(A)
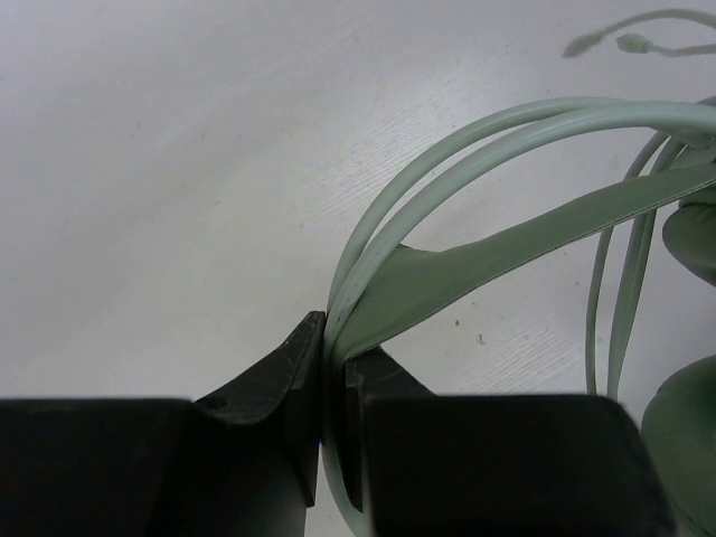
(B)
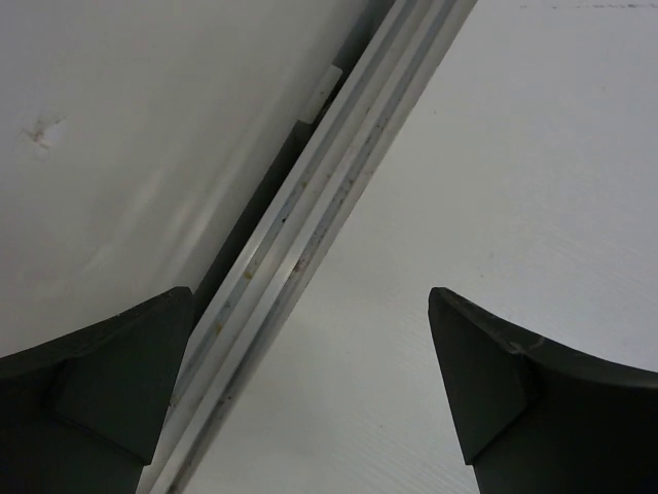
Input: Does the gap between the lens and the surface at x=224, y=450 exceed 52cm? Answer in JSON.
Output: {"answer": false}
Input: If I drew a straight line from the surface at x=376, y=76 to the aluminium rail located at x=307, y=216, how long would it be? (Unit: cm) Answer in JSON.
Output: {"answer_cm": 14.4}
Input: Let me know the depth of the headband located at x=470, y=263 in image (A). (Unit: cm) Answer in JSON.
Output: {"answer_cm": 10.7}
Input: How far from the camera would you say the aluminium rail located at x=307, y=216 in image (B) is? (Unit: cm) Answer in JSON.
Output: {"answer_cm": 31.0}
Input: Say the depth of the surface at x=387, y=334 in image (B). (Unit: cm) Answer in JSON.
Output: {"answer_cm": 27.0}
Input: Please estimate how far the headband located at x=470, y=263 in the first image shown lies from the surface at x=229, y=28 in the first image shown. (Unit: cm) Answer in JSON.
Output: {"answer_cm": 40.2}
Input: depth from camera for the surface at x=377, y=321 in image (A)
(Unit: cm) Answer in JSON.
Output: {"answer_cm": 10.9}
